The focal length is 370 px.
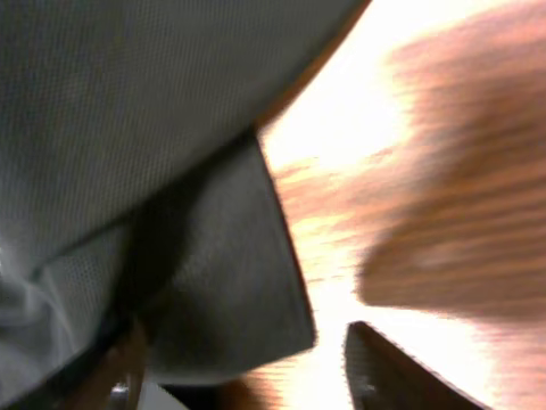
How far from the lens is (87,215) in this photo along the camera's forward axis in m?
0.098

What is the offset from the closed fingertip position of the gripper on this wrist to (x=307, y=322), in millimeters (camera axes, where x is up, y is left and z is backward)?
(-2, -19, -22)

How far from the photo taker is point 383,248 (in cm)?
10.2

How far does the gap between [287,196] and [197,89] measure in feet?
0.125

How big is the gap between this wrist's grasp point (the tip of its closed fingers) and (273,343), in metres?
0.030

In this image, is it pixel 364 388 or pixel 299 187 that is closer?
pixel 364 388

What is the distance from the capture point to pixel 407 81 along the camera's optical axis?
3.43 inches

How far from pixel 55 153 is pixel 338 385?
11.1 cm

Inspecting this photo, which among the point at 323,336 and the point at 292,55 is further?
the point at 323,336

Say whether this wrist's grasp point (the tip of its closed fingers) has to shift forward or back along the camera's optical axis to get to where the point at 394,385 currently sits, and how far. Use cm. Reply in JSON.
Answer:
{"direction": "back", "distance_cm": 2.8}

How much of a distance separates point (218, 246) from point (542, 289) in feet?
0.273

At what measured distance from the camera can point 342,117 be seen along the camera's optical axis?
3.71 inches

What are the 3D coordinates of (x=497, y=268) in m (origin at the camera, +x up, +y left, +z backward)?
(-0.015, -0.055, -0.094)

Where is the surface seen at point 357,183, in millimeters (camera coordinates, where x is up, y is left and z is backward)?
(6, -22, -99)

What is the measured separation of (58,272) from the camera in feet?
0.341

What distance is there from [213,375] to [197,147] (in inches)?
3.18

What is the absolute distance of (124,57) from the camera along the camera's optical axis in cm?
9.1

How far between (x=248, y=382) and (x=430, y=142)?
10.3 centimetres

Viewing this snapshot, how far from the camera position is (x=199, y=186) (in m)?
0.107

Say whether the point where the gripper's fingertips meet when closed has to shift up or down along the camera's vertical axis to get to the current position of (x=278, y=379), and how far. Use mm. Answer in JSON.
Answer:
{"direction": "down", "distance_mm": 27}

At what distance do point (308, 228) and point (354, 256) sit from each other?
0.015 metres

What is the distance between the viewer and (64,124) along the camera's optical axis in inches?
3.61

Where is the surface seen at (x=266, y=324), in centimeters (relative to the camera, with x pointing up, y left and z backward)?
(-3.8, 0.2, -11.9)

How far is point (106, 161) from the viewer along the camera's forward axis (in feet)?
0.312

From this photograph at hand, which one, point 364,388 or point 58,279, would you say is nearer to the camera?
point 364,388
